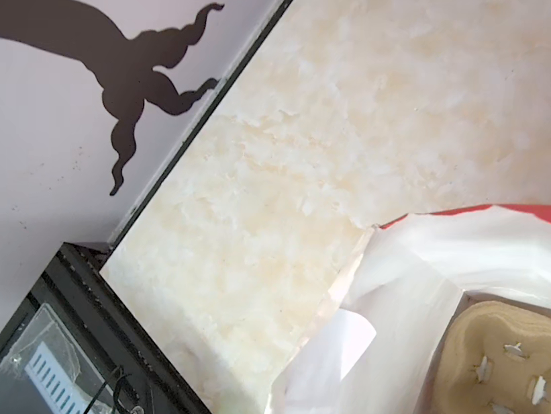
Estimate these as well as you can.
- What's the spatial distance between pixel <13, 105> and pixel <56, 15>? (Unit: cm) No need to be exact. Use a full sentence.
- The straight-line distance between pixel <13, 105> and pixel <56, 15> is 9 centimeters.
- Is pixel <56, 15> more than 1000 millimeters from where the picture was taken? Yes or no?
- no
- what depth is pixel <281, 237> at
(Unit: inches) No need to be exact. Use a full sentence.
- Pixel <281, 237> lies at roughly 19 inches from the camera.
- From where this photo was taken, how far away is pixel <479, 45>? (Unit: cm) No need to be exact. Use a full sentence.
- The range from the camera to pixel <479, 45> is 42 centimeters.
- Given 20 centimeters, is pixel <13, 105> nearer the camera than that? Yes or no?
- no
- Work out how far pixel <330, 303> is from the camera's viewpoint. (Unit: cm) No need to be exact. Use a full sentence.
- The distance between the lens and pixel <330, 303> is 17 centimeters.
